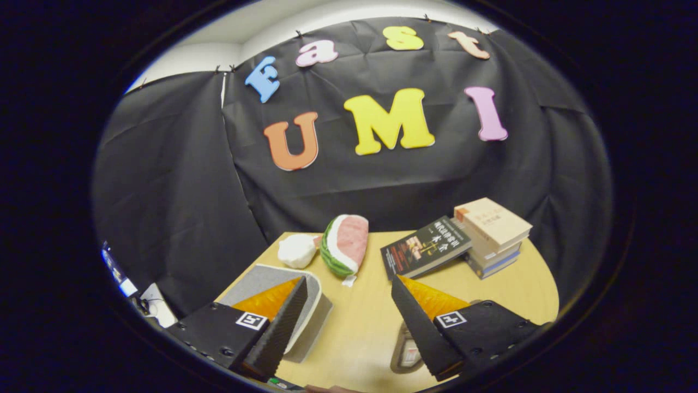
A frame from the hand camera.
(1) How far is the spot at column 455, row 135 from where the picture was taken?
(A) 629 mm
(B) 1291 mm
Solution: A
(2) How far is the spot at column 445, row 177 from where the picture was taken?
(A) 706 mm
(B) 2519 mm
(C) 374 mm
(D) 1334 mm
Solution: A
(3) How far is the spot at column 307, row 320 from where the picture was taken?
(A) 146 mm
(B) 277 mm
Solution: B
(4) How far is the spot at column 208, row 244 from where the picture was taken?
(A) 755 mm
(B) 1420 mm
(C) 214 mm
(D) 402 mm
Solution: A
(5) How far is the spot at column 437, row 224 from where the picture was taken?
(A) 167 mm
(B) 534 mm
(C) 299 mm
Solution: B
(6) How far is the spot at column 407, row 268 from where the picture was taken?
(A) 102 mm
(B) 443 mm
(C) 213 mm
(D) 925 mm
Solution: B
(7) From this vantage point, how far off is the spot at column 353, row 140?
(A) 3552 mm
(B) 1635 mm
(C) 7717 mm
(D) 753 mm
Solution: D
